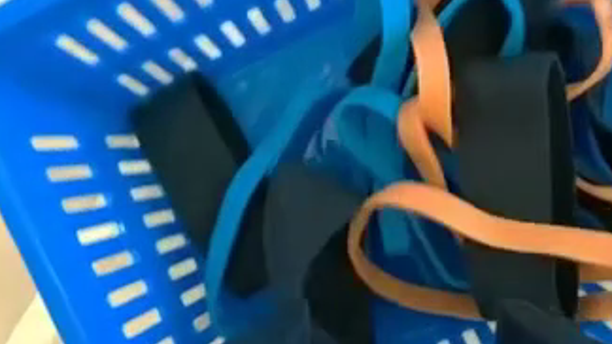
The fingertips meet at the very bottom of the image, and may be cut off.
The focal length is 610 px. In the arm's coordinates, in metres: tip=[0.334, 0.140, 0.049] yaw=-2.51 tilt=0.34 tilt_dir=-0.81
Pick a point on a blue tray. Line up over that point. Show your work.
Blue tray: pixel (74, 176)
Spot straight below the gripper: (393, 297)
Error right in the picture ~ -0.068 m
Error up in the picture ~ 0.029 m
Picture right, in the arm's axes = (cos(yaw), sin(yaw)) = (cos(-2.51), sin(-2.51)) = (-0.807, -0.590)
Picture up, in the arm's axes = (-sin(yaw), cos(yaw)) = (0.590, -0.807)
Move = error right * picture right + error up * picture up = -0.068 * (-0.807, -0.590) + 0.029 * (0.590, -0.807) = (0.072, 0.017) m
Goal = tip + move = (0.334, 0.140) + (0.072, 0.017) = (0.406, 0.157) m
Length of the move = sqrt(0.072**2 + 0.017**2) = 0.074 m
Already lined up (within 0.02 m)? 0.074 >= 0.02, so no
